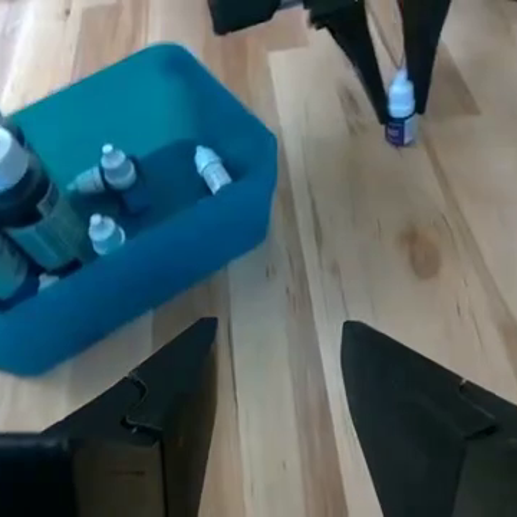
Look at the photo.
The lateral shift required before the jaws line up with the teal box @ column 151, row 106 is 7.6 cm left.
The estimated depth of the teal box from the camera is 31.8 cm.
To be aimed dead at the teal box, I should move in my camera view up.
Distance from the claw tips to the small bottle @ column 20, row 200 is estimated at 16.7 cm.
